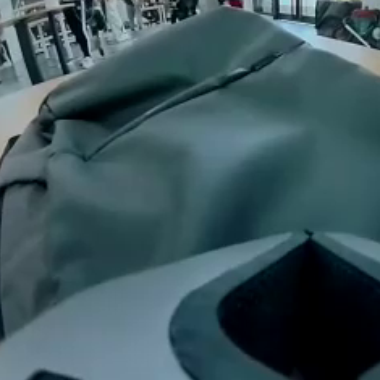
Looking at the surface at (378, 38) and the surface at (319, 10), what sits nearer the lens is the surface at (378, 38).
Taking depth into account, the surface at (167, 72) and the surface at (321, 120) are 13.5 cm apart.
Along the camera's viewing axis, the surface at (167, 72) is 20.1 cm out.
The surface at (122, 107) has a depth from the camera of 20.7 cm.
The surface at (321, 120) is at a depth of 13.8 cm.
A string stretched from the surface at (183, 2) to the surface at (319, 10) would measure 372.0 cm.
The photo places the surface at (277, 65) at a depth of 17.8 cm.
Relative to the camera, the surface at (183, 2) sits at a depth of 474.0 cm.
